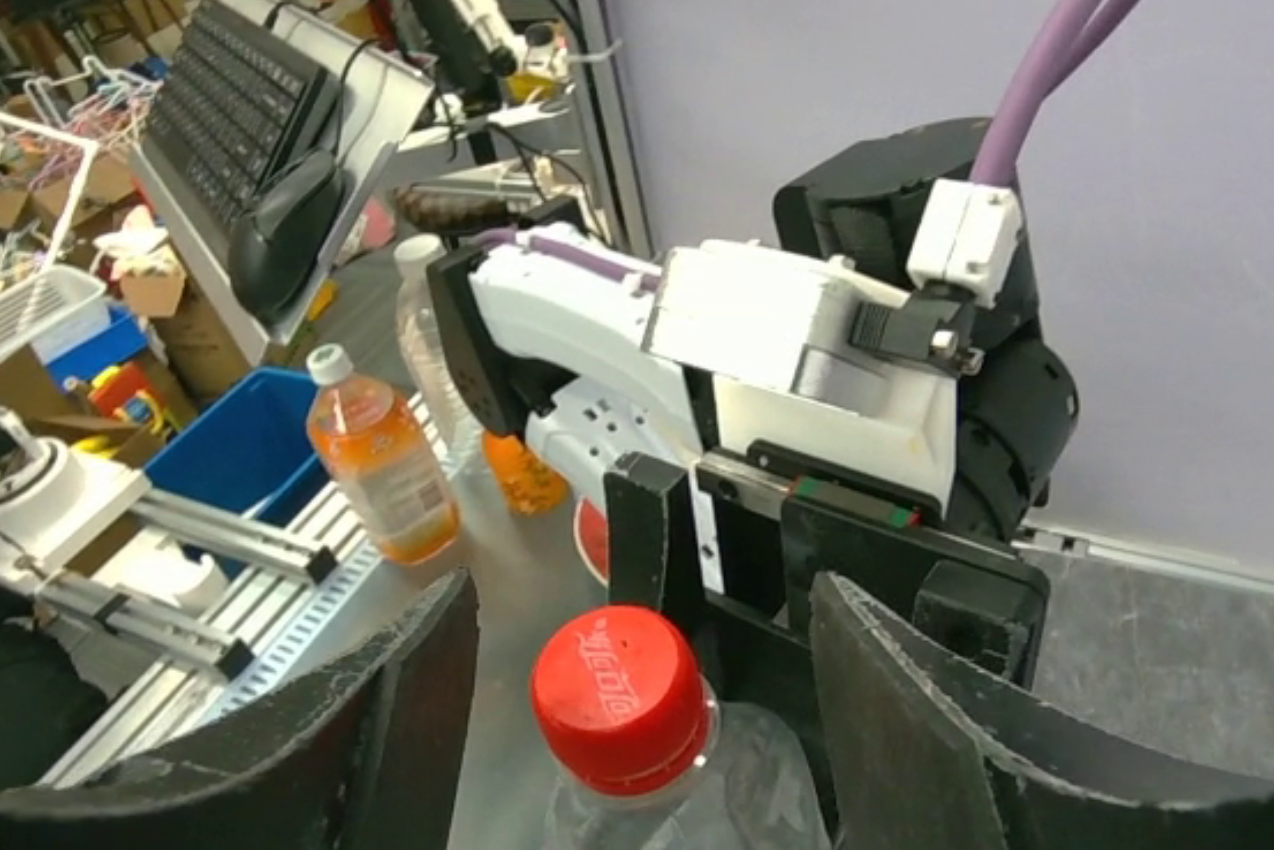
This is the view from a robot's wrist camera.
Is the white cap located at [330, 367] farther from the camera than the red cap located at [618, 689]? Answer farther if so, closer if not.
Farther.

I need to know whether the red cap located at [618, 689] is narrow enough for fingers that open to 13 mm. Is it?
No.

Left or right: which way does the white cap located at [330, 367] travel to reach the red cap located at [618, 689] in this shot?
Right.

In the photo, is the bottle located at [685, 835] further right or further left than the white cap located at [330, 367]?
Right.

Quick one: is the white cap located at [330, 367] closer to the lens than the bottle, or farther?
Farther.

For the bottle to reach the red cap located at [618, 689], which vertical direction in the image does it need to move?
Up.

